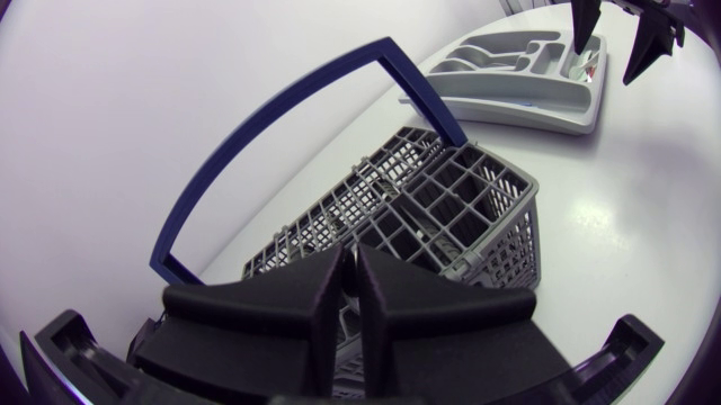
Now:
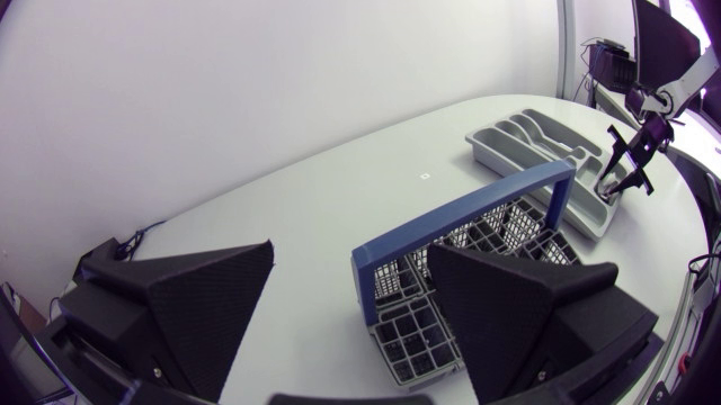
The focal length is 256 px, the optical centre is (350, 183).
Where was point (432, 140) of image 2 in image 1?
[382, 120]
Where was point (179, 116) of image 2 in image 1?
[159, 198]
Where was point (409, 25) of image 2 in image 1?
[316, 27]
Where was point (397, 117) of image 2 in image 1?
[350, 116]
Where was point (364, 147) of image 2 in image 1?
[323, 159]
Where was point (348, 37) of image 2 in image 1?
[264, 68]
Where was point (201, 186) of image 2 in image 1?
[202, 251]
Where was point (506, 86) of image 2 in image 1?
[454, 32]
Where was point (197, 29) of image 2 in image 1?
[141, 123]
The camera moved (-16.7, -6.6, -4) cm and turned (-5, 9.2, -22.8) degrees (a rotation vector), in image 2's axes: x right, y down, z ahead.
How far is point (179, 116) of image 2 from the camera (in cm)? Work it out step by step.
Match in image 1: (159, 198)
Lens distortion: too large to triangulate
Depth ≈ 51.8 cm
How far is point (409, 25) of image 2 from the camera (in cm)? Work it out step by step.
Match in image 1: (316, 27)
Lens distortion: too large to triangulate
Depth ≈ 61.6 cm
